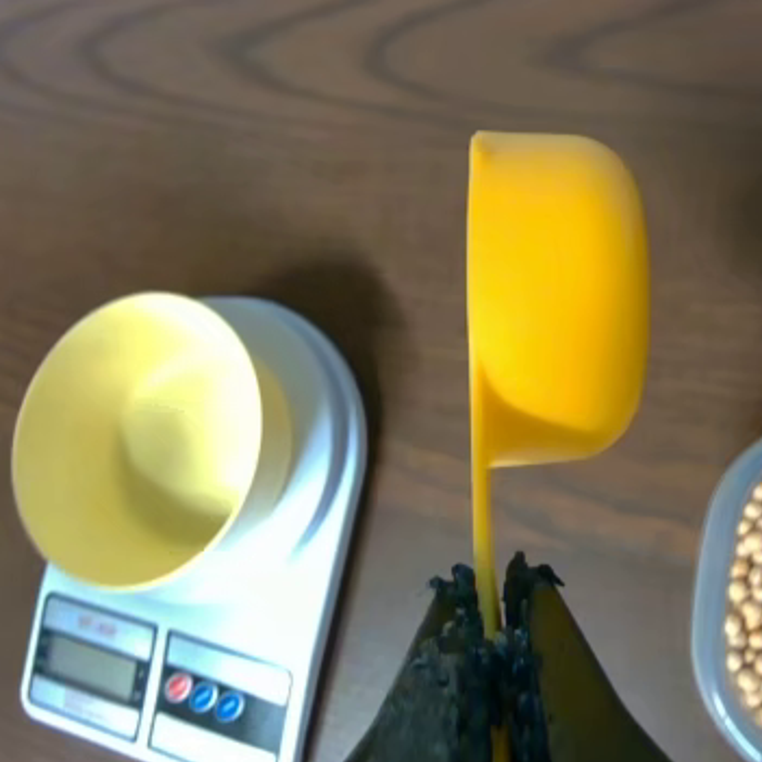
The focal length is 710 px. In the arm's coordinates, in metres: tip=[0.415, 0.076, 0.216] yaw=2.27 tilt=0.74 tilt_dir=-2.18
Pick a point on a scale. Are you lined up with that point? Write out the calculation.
Scale: at (170, 669)
Where the gripper would land, going straight down: (594, 606)
Error right in the picture ≈ -0.194 m
Error up in the picture ≈ -0.032 m
Picture right, in the arm's axes = (cos(yaw), sin(yaw)) = (cos(2.27), sin(2.27)) = (-0.644, 0.765)
Picture up, in the arm's axes = (-sin(yaw), cos(yaw)) = (-0.765, -0.644)
Move = error right × picture right + error up × picture up = -0.194 × (-0.644, 0.765) + (-0.032) × (-0.765, -0.644) = (0.149, -0.128) m
Target = tip + move = (0.415, 0.076) + (0.149, -0.128) = (0.564, -0.052) m
Length of the move = √(0.149² + (-0.128)²) = 0.196 m
Lined up (within 0.02 m)? 0.196 ≥ 0.02, so no
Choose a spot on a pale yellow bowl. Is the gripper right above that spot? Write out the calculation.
Pale yellow bowl: at (150, 430)
Where the gripper would land, going straight down: (594, 606)
Error right in the picture ≈ -0.200 m
Error up in the picture ≈ 0.076 m
Picture right, in the arm's axes = (cos(yaw), sin(yaw)) = (cos(2.27), sin(2.27)) = (-0.644, 0.765)
Picture up, in the arm's axes = (-sin(yaw), cos(yaw)) = (-0.765, -0.644)
Move = error right × picture right + error up × picture up = -0.200 × (-0.644, 0.765) + 0.076 × (-0.765, -0.644) = (0.071, -0.202) m
Target = tip + move = (0.415, 0.076) + (0.071, -0.202) = (0.486, -0.126) m
Length of the move = √(0.071² + (-0.202)²) = 0.214 m
Lined up (within 0.02 m)? 0.214 ≥ 0.02, so no
